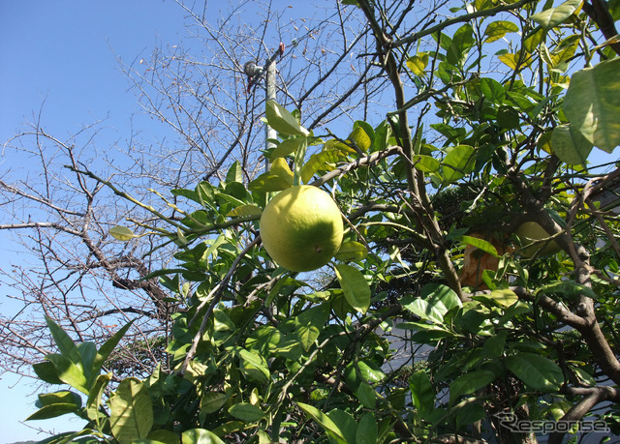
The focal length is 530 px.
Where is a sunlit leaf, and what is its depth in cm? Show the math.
Position in the image: (536, 371)
Endpoints: (506, 358), (562, 382)
Apparent size = sqrt((562 - 506)**2 + (382 - 358)**2) = 61 px
True size ~ 9.8 cm
Depth = focal length * true size / apparent size = 530 * 9.8 / 61 = 85.1 cm
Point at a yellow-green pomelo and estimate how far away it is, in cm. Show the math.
Position in the image: (301, 228)
Endpoints: (298, 271), (304, 185)
Apparent size = sqrt((304 - 298)**2 + (271 - 185)**2) = 86 px
True size ~ 12.1 cm
Depth = focal length * true size / apparent size = 530 * 12.1 / 86 = 74.6 cm
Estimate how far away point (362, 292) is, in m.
0.765
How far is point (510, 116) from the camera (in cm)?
115.9
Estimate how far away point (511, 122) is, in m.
1.164
